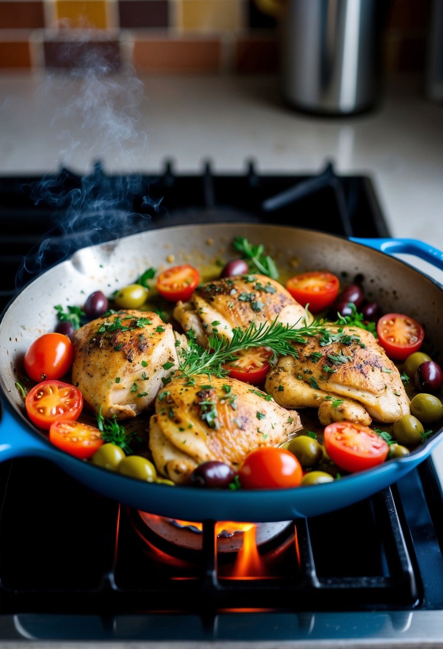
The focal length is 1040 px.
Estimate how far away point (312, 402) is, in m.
0.658
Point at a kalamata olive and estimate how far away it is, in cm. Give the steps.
Location: (212, 475)
Endpoints: (190, 476), (234, 473)
Size in the image = √((234 − 190)² + (476 − 473)²) = 44 px
Physical size ≈ 2.4 cm
Depth = focal length × physical size ÷ size in the image = 1040 × 2.4 ÷ 44 = 56.7 cm
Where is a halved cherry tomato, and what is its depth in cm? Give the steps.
Location: (354, 446)
Endpoints: (323, 434), (386, 457)
Size in the image = √((386 − 323)² + (457 − 434)²) = 67 px
Physical size ≈ 3.9 cm
Depth = focal length × physical size ÷ size in the image = 1040 × 3.9 ÷ 67 = 60.5 cm
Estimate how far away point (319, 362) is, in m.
0.666
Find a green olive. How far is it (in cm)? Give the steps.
Location: (138, 468)
Endpoints: (120, 462), (156, 474)
Size in the image = √((156 − 120)² + (474 − 462)²) = 38 px
Physical size ≈ 2.2 cm
Depth = focal length × physical size ÷ size in the image = 1040 × 2.2 ÷ 38 = 60.2 cm
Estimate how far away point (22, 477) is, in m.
0.643
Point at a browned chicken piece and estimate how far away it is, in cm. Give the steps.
Location: (213, 424)
Endpoints: (149, 434), (296, 412)
Size in the image = √((296 − 149)² + (434 − 412)²) = 149 px
Physical size ≈ 8.7 cm
Depth = focal length × physical size ÷ size in the image = 1040 × 8.7 ÷ 149 = 60.7 cm
